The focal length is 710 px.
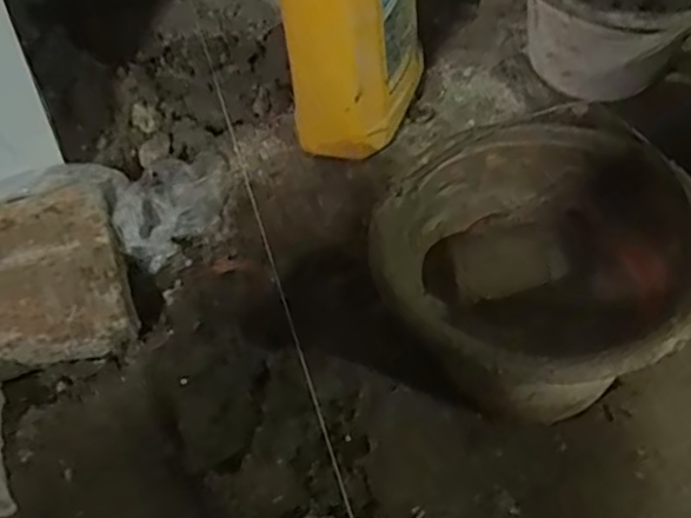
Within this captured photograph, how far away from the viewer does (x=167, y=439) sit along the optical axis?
2.034 feet

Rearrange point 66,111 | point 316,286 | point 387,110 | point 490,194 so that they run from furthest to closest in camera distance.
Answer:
point 66,111
point 387,110
point 316,286
point 490,194

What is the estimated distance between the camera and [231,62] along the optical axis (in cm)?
102.7

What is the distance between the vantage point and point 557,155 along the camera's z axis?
2.020 feet

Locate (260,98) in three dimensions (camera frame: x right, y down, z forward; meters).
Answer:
(-0.109, -0.207, 0.912)

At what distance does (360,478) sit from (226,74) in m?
0.65

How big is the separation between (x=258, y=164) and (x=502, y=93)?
315 mm

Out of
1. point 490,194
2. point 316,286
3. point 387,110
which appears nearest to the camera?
point 490,194

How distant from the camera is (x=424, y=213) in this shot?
609mm

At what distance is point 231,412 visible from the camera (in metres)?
0.63

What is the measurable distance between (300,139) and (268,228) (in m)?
0.13

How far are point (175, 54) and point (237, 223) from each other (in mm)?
404

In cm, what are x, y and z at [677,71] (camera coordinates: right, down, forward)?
(41.7, -23.6, 88.2)

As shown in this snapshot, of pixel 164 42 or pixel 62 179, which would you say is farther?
pixel 164 42

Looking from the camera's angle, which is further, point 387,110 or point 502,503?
point 387,110

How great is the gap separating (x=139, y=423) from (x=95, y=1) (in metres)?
0.94

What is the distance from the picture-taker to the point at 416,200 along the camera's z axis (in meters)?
0.60

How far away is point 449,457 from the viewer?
59.8cm

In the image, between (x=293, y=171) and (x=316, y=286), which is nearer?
(x=316, y=286)

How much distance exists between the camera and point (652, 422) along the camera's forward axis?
605mm

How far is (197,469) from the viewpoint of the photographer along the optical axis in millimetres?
585

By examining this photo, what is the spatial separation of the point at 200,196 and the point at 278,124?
5.59 inches

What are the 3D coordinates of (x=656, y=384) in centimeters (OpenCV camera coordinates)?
(27.5, 11.1, 62.3)
